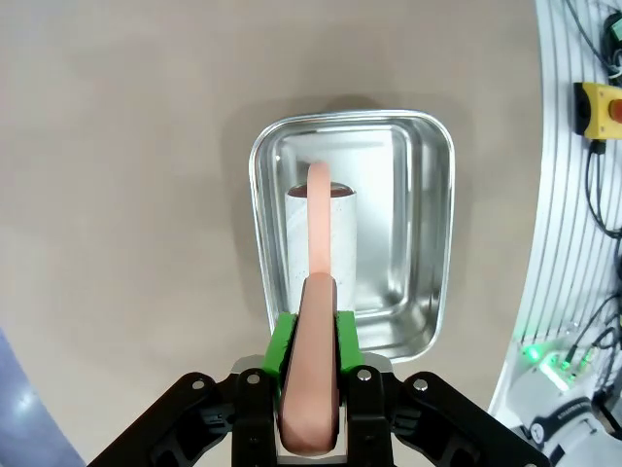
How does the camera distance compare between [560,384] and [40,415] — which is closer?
[560,384]

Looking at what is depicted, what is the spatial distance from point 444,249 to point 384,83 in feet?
0.420

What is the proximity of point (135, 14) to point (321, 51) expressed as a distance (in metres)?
0.148

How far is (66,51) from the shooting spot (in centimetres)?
21.2

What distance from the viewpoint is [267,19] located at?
8.64 inches

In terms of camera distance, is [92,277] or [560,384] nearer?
[92,277]

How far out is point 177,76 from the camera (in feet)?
0.755

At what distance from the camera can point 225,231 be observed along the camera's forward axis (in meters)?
0.274

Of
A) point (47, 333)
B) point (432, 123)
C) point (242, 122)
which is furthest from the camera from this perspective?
point (47, 333)

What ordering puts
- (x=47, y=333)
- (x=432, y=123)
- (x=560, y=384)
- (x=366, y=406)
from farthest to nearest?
(x=560, y=384) → (x=47, y=333) → (x=432, y=123) → (x=366, y=406)

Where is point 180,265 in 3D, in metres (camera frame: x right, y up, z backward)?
(-0.108, -0.022, -0.283)

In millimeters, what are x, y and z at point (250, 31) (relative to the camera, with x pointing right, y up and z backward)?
(-43, 149, -222)

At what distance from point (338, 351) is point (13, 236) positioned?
0.340 metres

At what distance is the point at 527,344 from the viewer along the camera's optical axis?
0.529 meters

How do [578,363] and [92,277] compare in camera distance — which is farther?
[578,363]

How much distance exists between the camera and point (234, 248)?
28.0 cm

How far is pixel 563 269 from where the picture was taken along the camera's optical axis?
0.480m

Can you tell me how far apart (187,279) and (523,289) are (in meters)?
0.322

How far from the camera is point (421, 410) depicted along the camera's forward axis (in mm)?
92

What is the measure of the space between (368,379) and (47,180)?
1.002 ft

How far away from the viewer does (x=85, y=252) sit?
0.899 ft

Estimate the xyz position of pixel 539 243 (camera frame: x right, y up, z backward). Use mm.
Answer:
(351, -7, -460)

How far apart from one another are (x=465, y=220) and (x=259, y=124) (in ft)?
0.608
